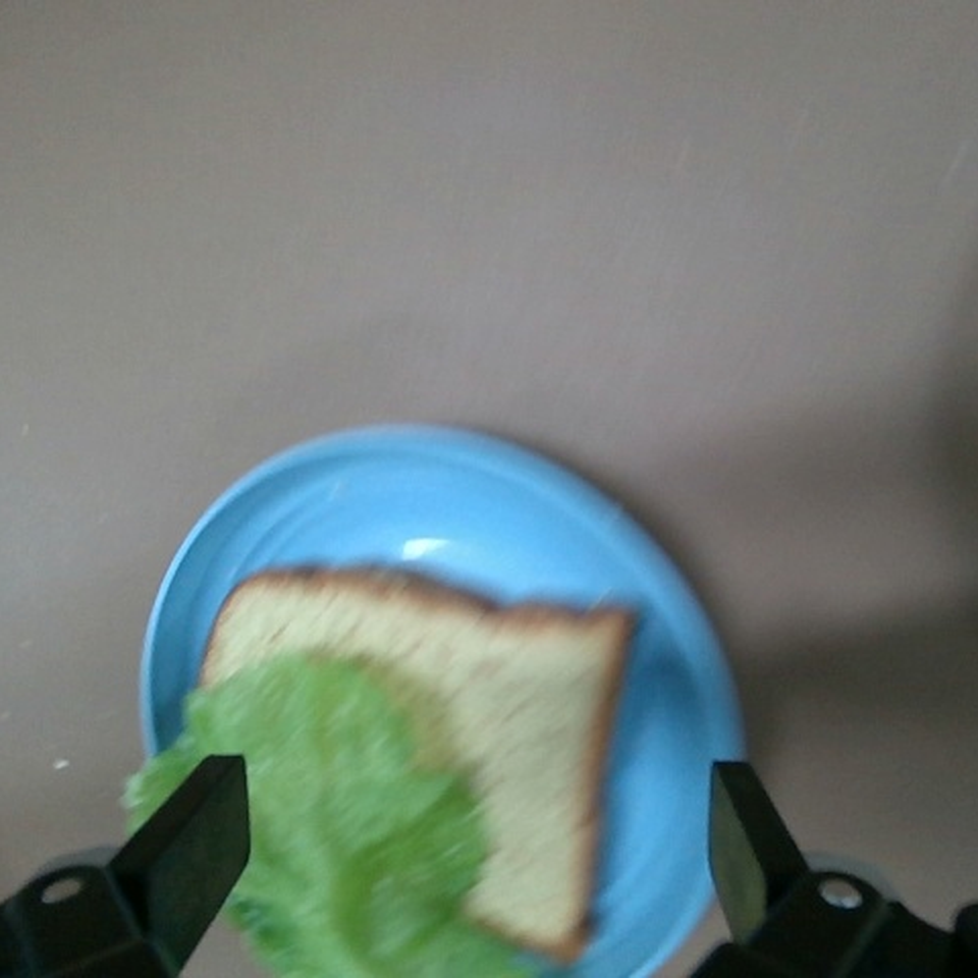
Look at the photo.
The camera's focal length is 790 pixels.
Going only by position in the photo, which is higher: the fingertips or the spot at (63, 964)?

The fingertips are higher in the photo.

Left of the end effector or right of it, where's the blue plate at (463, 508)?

Left, that's it.

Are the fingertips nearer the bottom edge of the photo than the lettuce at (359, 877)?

No.

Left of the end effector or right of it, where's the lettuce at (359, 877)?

Left, that's it.

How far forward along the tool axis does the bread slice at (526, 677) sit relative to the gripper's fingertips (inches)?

Something like 2.7 in.

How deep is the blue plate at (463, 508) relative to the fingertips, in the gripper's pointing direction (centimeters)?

Close to 8.6 cm.

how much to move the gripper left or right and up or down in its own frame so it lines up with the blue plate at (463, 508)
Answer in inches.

The gripper should go 0.5 in to the left and 1.8 in up.

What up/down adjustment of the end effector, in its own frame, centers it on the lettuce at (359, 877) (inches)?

In gripper coordinates, the vertical correction needed to align with the lettuce at (359, 877) is 2.4 in down.

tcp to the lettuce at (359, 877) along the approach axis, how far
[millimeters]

It's 61 mm.

